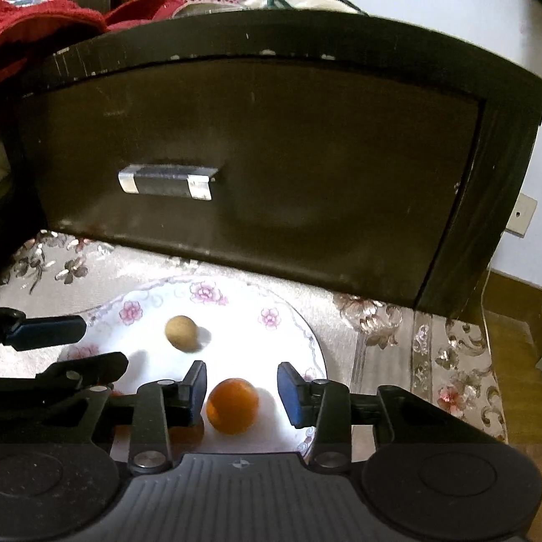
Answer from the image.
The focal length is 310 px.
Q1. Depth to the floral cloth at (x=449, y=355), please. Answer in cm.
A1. 20.9 cm.

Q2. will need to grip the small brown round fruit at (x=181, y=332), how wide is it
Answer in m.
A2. 0.023 m.

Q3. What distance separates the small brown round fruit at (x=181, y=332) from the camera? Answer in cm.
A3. 21.0 cm.

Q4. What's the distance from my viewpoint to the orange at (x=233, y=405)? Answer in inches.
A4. 5.7 in.

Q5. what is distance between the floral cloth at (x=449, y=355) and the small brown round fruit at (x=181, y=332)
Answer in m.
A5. 0.212 m.

